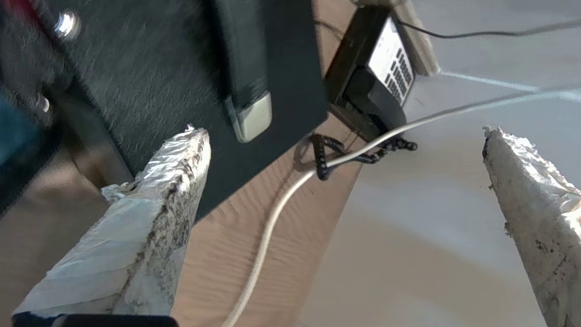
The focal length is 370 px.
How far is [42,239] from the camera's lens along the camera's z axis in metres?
0.321

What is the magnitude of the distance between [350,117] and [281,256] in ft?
0.816

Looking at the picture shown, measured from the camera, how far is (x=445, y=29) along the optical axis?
0.507m

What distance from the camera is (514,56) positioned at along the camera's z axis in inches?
19.55

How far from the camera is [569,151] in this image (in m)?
0.511

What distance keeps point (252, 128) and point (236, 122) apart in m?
0.013

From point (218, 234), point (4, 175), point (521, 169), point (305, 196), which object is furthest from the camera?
point (305, 196)

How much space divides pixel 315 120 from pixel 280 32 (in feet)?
0.282

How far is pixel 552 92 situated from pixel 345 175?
36.2cm

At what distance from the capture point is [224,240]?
19.08 inches

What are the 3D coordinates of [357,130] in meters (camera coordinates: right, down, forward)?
(0.114, -0.056, 0.614)

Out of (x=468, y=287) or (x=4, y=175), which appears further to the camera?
(x=468, y=287)

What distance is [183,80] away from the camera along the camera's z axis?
0.670ft

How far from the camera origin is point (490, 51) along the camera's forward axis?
51.5 centimetres

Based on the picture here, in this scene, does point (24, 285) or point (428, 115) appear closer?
point (24, 285)

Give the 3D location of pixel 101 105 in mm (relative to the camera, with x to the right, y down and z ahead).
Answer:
(-88, -27, 178)

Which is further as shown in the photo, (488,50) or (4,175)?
(488,50)

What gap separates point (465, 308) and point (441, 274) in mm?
59

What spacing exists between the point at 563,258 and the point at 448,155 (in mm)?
573

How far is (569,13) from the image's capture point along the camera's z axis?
37.0cm

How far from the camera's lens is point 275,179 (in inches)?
20.64

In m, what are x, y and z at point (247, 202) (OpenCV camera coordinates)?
(-0.057, 0.052, 0.495)

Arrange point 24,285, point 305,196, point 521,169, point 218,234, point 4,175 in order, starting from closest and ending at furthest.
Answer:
point 521,169 < point 4,175 < point 24,285 < point 218,234 < point 305,196
